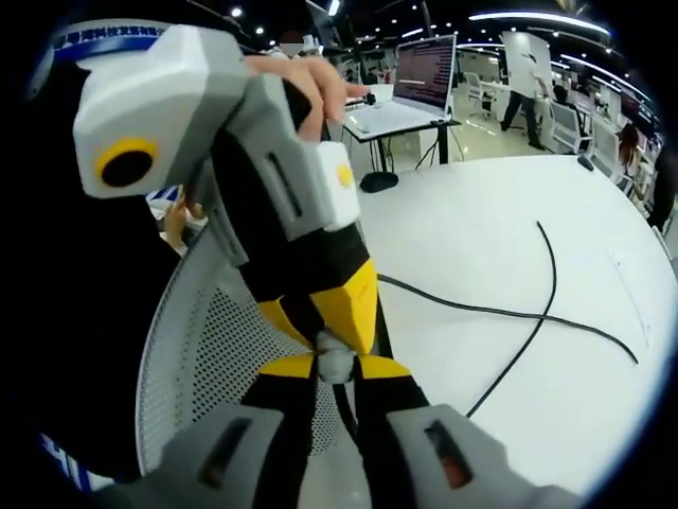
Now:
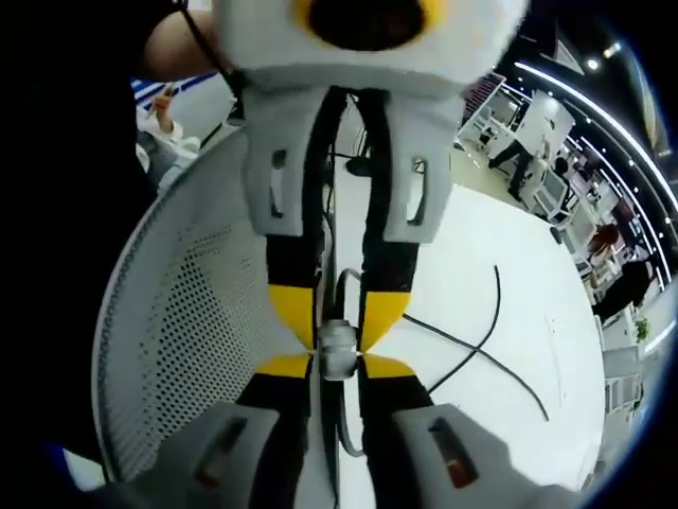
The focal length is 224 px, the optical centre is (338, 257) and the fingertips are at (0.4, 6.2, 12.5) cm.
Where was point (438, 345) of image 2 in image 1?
[503, 326]
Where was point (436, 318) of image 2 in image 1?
[493, 300]
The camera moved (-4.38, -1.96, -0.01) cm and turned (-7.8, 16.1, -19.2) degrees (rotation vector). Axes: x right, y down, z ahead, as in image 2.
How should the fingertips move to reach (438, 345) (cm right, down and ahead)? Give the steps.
In image 1: (503, 326)
Lens distortion: too large to triangulate
Depth ≈ 30.7 cm
Right of the camera ≈ 15.5 cm
Down from the camera ≈ 13.7 cm
From the fingertips = (right, down, depth) - fingertips = (15.5, 13.7, 30.7) - (0.4, 6.2, 12.5) = (15.1, 7.5, 18.2) cm
Would closing now pinch that exact spot? no
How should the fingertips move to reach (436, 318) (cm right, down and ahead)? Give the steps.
In image 1: (493, 300)
Lens distortion: too large to triangulate
Depth ≈ 33.5 cm
Right of the camera ≈ 16.2 cm
Down from the camera ≈ 10.1 cm
From the fingertips = (right, down, depth) - fingertips = (16.2, 10.1, 33.5) - (0.4, 6.2, 12.5) = (15.8, 3.9, 21.0) cm
Would closing now pinch that exact spot? no
